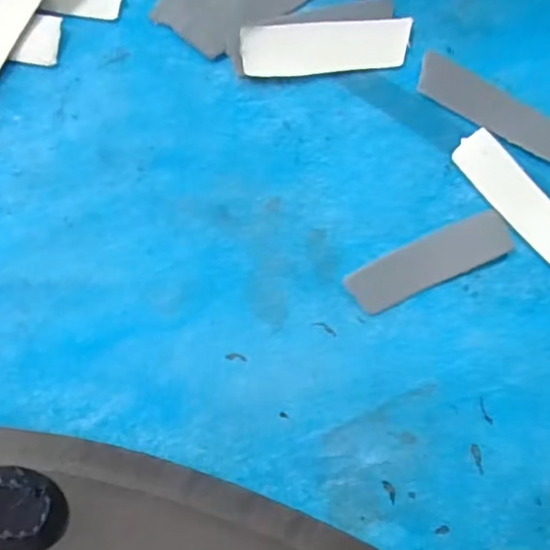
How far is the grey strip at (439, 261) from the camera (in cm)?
15.7
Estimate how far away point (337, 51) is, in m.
0.158
